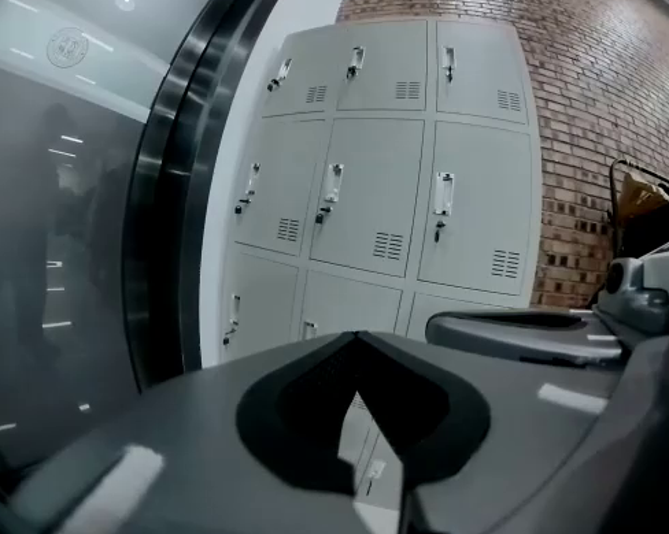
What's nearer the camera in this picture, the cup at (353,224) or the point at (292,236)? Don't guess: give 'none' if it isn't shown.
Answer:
none
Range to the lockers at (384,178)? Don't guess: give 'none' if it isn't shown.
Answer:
Looks like 48.1 cm.
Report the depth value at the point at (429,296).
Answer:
Approximately 46.9 cm.
